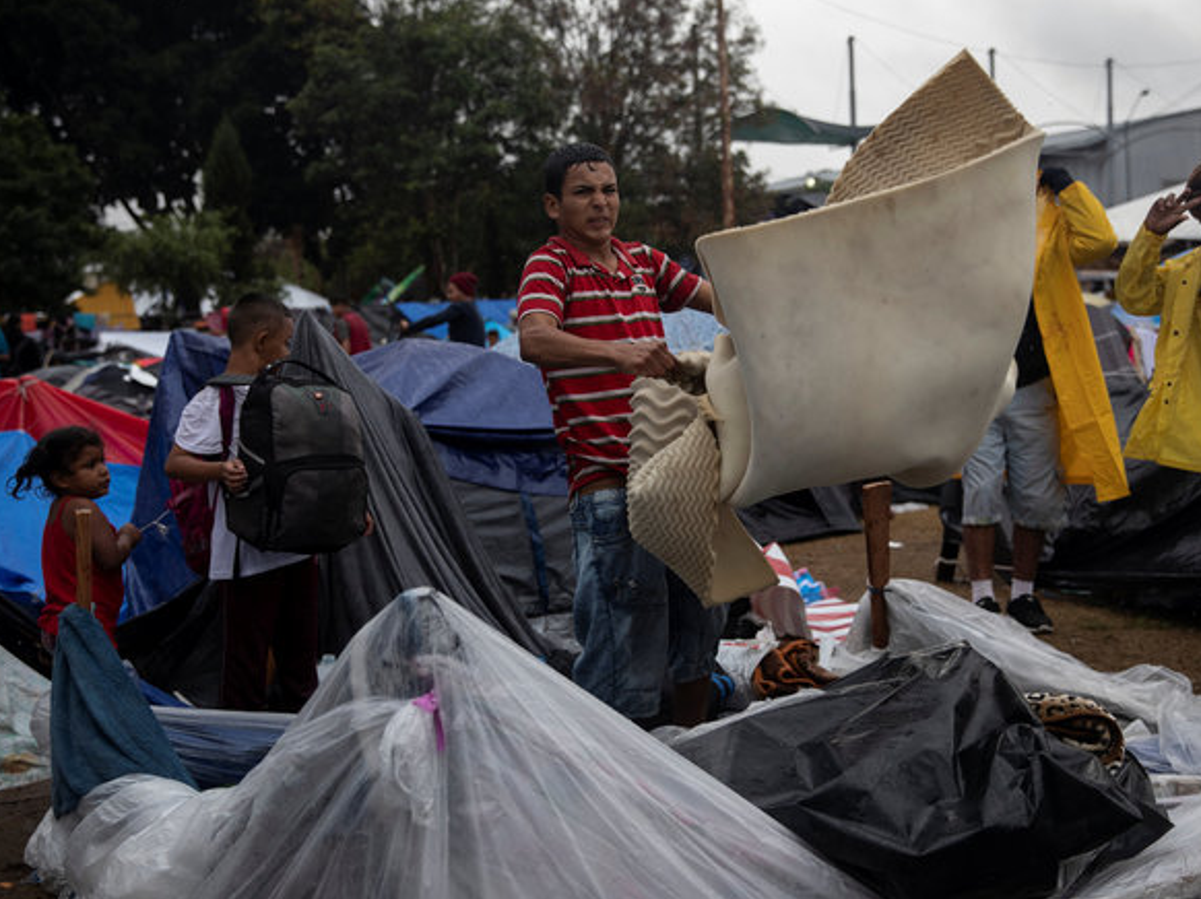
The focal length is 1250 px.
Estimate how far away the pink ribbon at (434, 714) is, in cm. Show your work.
Edges: (415, 697), (443, 748)
Real size ≈ 9.3 cm
Size in the image = √((443 − 415)² + (748 − 697)²) = 58 px
Distance from the camera = focal length × real size ÷ size in the image = 1250 × 9.3 ÷ 58 = 200.4 cm
